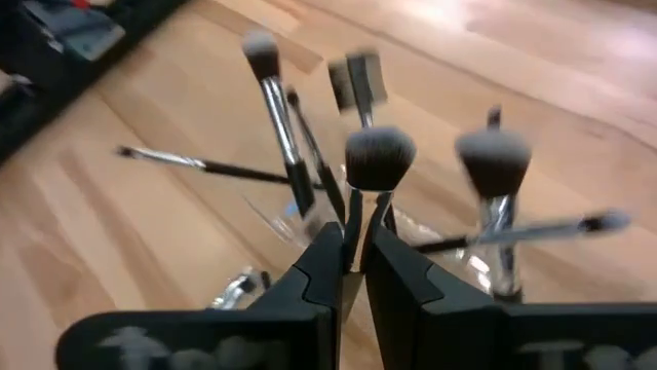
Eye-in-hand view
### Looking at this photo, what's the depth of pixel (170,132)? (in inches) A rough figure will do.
12

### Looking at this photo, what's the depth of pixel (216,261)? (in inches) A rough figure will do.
10

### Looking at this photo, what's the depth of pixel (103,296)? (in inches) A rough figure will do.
10

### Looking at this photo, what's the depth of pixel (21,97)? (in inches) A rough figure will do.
14

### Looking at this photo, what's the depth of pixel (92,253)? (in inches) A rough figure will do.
11

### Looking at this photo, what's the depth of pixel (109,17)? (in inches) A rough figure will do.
14

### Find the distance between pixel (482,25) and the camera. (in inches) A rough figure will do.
11

